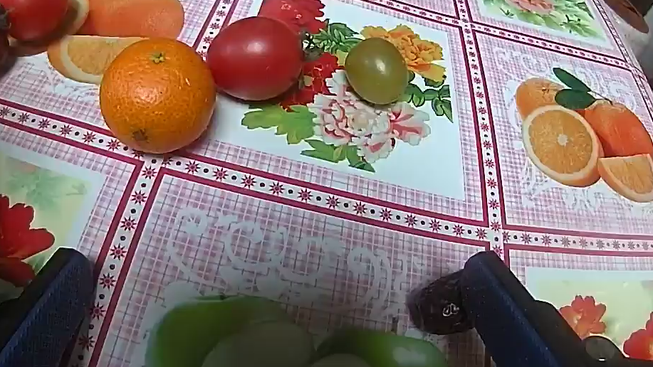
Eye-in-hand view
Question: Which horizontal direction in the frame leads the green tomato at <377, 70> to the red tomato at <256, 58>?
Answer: left

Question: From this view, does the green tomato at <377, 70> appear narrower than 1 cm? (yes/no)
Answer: no

